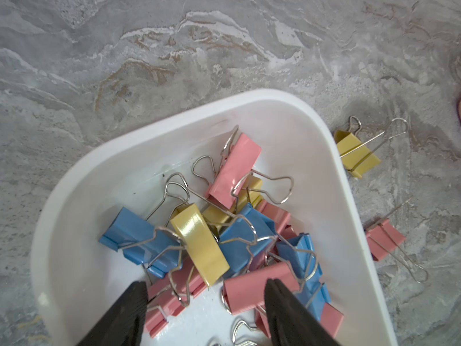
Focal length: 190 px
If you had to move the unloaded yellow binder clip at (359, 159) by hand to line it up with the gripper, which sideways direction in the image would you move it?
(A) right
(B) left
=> B
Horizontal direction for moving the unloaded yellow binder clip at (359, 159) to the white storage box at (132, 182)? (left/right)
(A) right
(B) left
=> B
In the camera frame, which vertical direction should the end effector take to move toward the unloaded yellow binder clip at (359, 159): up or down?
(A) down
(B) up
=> B
